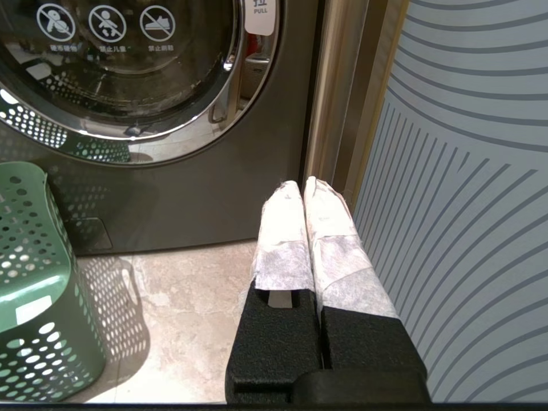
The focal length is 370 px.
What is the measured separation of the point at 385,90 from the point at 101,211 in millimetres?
669

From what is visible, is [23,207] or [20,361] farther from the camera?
[23,207]

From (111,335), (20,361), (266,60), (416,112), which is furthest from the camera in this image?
(111,335)

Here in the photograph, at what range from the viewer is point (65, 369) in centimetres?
59.2

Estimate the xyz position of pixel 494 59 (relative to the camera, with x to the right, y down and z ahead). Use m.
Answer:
(0.125, -0.083, 0.208)

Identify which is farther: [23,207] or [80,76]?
[23,207]

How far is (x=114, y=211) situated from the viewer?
0.792 meters

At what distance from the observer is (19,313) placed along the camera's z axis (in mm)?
779

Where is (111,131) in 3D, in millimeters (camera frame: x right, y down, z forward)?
(-288, -132, 652)

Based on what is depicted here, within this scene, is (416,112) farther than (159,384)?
No

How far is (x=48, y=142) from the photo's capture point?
651mm

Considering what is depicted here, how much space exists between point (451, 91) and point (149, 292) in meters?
0.760

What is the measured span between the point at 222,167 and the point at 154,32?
28.0 cm

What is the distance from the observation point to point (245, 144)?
727 mm

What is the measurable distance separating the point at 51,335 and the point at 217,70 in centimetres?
47.4

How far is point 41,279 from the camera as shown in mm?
823

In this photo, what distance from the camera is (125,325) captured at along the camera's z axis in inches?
30.43

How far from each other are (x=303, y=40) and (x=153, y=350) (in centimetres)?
65.1

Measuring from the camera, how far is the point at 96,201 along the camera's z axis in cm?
76.8

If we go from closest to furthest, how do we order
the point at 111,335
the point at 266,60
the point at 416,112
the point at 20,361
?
the point at 416,112
the point at 20,361
the point at 266,60
the point at 111,335

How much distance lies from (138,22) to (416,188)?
0.482 meters

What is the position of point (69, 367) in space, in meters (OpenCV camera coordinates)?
(-0.333, 0.265, 0.597)

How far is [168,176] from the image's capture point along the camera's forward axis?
2.448 feet
